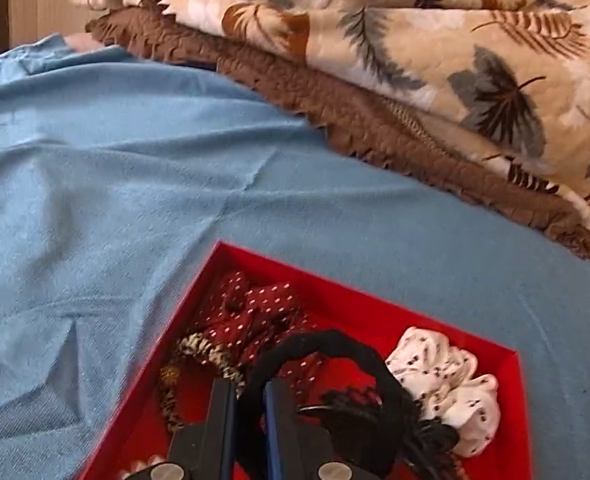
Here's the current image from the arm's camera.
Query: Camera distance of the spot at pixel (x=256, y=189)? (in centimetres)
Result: Estimated at 39.8 centimetres.
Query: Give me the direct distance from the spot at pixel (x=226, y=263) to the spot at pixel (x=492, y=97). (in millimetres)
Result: Just about 364 millimetres.
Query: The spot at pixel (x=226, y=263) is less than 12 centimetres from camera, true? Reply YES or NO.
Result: NO
